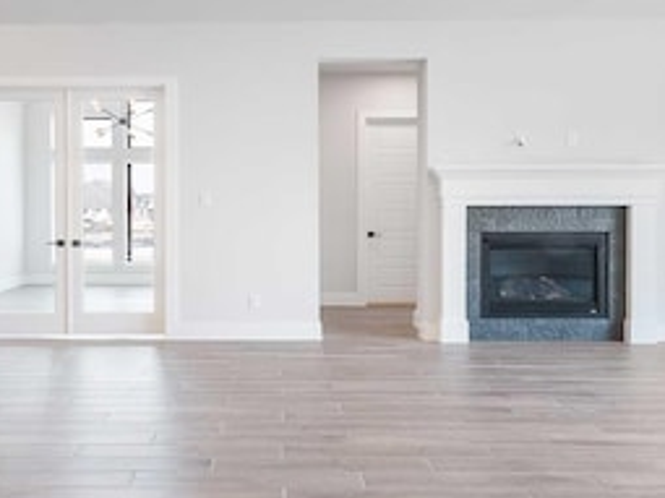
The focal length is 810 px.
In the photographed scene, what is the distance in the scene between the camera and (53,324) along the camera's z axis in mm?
7360

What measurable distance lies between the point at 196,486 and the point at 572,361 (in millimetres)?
3940

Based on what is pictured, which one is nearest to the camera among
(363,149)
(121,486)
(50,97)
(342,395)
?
(121,486)

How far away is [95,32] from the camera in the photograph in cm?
714

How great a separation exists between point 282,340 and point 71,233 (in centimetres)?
220

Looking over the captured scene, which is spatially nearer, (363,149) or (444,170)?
(444,170)

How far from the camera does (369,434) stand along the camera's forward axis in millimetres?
4364

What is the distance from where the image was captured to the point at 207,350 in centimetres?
676

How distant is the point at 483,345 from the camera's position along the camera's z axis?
7.23 m

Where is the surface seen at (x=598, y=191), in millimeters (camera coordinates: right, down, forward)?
(2345, -521, 7433)

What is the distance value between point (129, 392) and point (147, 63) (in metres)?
3.32

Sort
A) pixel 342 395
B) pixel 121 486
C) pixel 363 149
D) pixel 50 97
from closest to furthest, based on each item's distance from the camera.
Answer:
pixel 121 486
pixel 342 395
pixel 50 97
pixel 363 149

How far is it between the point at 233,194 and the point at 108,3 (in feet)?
6.58

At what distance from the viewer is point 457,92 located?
7451 mm

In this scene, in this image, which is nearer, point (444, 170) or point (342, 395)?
point (342, 395)

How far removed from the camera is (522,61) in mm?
7467

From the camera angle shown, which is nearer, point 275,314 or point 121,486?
point 121,486

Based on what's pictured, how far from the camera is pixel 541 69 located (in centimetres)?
748

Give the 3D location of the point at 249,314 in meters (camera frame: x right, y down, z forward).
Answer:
(-0.78, 0.59, 7.37)

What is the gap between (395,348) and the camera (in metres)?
7.03

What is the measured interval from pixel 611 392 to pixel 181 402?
2787mm

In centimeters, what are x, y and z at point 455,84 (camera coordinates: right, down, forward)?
(110, -151, 745)

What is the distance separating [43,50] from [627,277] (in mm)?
5683
